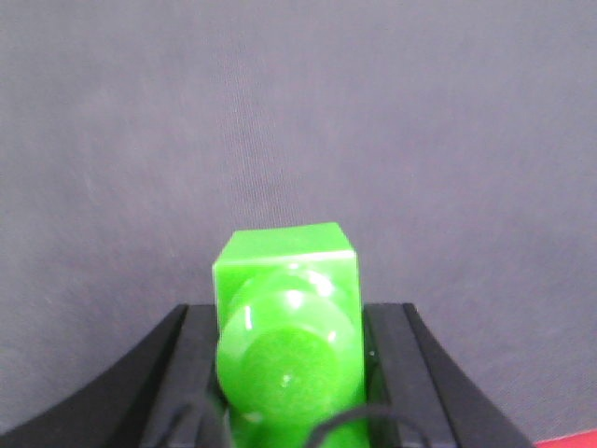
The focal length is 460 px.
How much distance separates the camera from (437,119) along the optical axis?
1.480 feet

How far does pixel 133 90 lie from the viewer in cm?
46.2

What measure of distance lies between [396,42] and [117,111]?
29.7 centimetres

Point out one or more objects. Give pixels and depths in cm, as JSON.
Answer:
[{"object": "green block", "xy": [284, 266], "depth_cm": 9.8}]

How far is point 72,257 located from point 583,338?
40.7cm

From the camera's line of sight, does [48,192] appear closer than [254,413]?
No

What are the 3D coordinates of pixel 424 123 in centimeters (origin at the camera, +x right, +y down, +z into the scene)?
(13.2, -7.7, 44.8)

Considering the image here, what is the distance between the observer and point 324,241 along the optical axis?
0.107m

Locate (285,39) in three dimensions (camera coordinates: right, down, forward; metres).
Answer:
(-0.002, -0.175, 0.496)

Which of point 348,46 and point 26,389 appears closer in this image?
point 26,389

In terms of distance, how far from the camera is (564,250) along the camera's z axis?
1.273ft

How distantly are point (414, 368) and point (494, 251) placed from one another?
336mm

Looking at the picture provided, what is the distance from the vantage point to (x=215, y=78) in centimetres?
47.1

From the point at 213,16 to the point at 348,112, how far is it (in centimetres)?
19.0

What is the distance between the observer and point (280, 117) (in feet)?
1.478

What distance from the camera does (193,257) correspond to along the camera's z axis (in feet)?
1.259

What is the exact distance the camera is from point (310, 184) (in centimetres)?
41.7

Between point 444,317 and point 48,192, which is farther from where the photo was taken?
point 48,192
